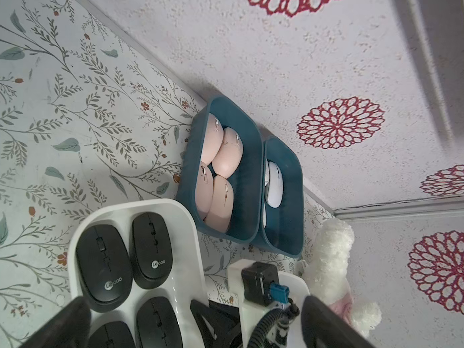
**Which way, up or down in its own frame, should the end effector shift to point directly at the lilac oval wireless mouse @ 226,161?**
Down

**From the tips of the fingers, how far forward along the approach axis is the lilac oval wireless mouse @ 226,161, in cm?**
35.7 centimeters

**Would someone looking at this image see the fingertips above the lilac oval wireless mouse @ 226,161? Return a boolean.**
False

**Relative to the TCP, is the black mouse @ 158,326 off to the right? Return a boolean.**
False

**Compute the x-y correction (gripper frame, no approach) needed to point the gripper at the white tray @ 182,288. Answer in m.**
0.026 meters to the left / 0.204 meters down

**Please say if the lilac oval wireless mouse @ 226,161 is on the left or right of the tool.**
Right

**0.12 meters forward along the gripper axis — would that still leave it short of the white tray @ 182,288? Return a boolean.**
True

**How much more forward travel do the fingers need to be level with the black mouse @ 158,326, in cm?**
11.9 centimeters

